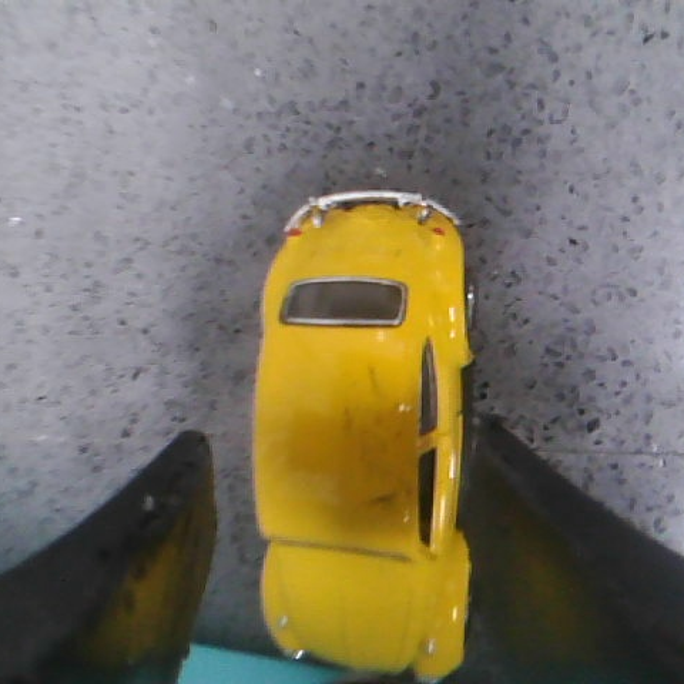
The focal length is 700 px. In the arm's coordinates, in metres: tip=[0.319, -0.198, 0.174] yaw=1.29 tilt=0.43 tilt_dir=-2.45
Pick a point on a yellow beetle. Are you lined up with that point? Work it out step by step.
Yellow beetle: pixel (362, 455)
Where the gripper would land: (343, 500)
Offset right in the picture ≈ 0.003 m
Offset up in the picture ≈ 0.008 m
Picture right, in the arm's axes = (cos(yaw), sin(yaw)) = (cos(1.29), sin(1.29)) = (0.277, 0.961)
Picture up, in the arm's axes = (-sin(yaw), cos(yaw)) = (-0.961, 0.277)
Move = offset right · picture right + offset up · picture up = 0.003 · (0.277, 0.961) + 0.008 · (-0.961, 0.277) = (-0.007, 0.005) m
Goal = tip + move = (0.319, -0.198) + (-0.007, 0.005) = (0.312, -0.193) m
Length of the move = √((-0.007)² + 0.005²) = 0.009 m
Lined up (within 0.02 m)? 0.009 < 0.02, so yes
